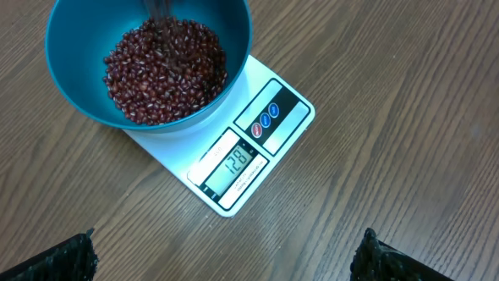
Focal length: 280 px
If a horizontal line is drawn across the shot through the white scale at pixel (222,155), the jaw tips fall below it.
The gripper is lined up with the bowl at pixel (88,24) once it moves 5 inches to the left and 3 inches up.
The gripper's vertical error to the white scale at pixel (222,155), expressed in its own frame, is 2 inches down.
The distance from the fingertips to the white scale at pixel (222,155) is 7 inches.
